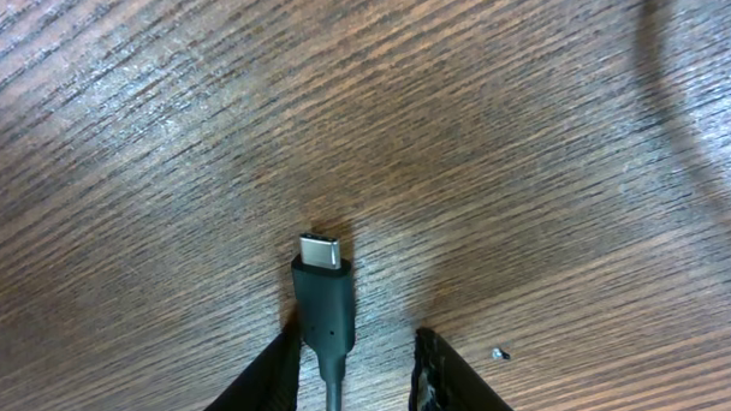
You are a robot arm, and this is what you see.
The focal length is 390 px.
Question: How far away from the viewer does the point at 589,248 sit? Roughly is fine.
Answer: 8 centimetres

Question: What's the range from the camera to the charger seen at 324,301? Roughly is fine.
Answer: 8 centimetres

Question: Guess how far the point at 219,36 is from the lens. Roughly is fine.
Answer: 6 centimetres

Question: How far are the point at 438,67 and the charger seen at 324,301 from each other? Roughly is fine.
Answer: 5 centimetres

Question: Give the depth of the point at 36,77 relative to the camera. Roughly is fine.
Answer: 6 centimetres

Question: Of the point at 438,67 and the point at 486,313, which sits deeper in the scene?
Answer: the point at 486,313

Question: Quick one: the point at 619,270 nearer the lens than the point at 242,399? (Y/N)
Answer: N

